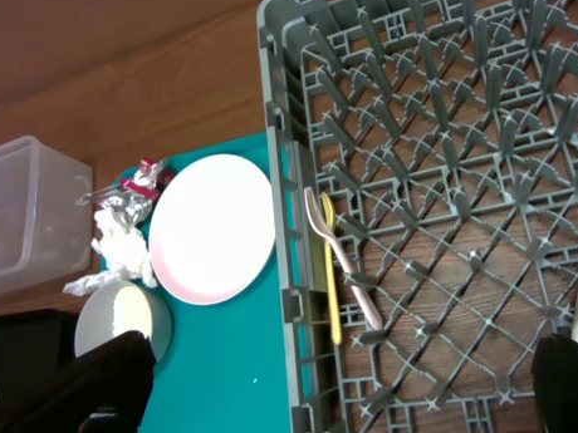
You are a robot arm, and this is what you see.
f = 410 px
how far forward along the gripper's axis is the yellow spoon near (324,196) relative to the finger tips
[A] 13.2 in [B] 7.7 in
Answer:
[A] 13.2 in
Give the along-axis distance from the fingertip plane to the pale pink plate near (212,232).
[A] 34.0 in [B] 22.5 in [C] 14.9 in [D] 51.3 in
Answer:
[C] 14.9 in
lateral delta fingertips to the pale pink plate near (212,232)
[A] right: 6.5 in [B] left: 6.5 in
Answer:
[B] left: 6.5 in
Left/right offset of the yellow spoon near (324,196) with respect to the end effector?
[A] left: 0.8 in [B] right: 0.8 in
Answer:
[A] left: 0.8 in
